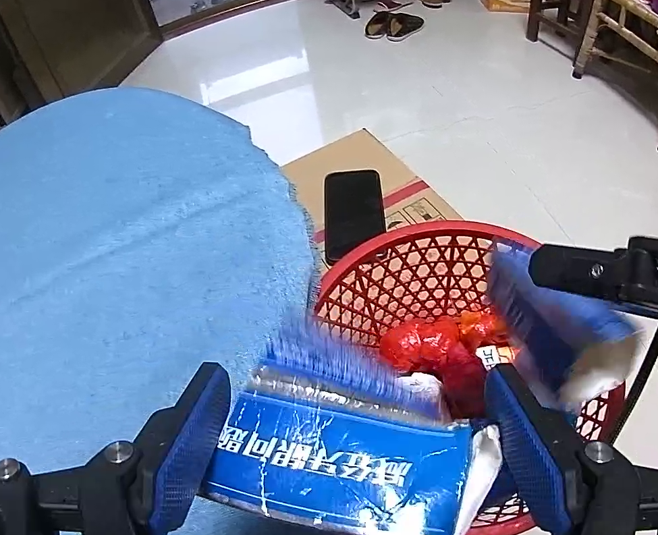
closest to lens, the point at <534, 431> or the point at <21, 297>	point at <534, 431>
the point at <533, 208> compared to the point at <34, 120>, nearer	point at <34, 120>
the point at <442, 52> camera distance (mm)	1528
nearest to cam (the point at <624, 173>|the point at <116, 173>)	point at <116, 173>
